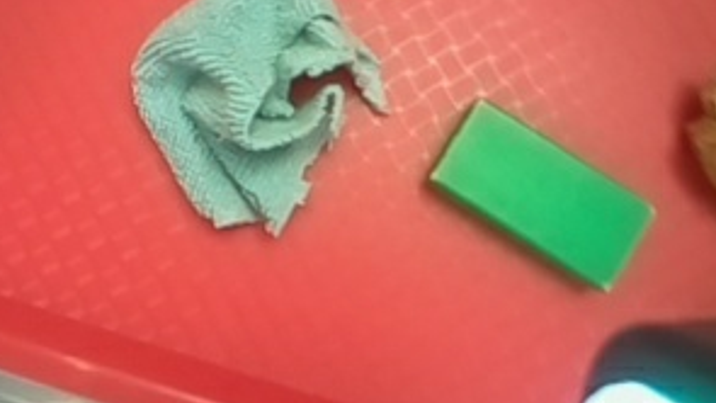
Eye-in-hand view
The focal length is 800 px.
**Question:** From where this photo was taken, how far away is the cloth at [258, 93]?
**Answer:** around 219 mm

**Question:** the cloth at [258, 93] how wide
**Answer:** around 66 mm

